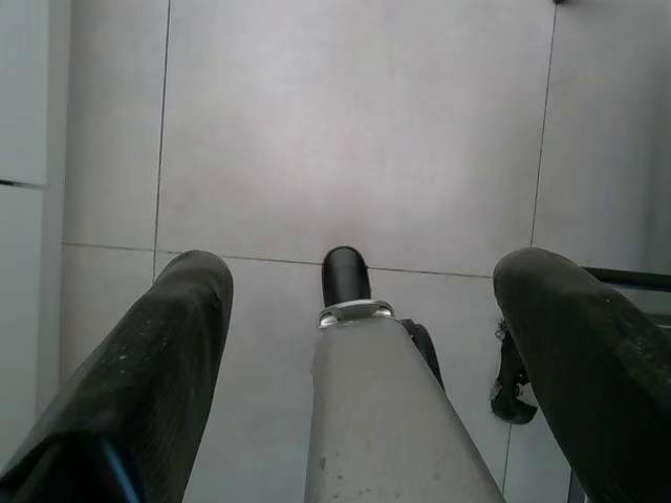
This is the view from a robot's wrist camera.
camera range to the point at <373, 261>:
64 centimetres
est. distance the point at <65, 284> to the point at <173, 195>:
21 centimetres
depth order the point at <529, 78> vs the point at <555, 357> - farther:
the point at <529, 78>
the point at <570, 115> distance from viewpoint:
64 centimetres
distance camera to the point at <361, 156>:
63 centimetres
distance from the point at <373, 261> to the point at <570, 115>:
37 centimetres
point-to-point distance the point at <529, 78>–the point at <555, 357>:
66 centimetres
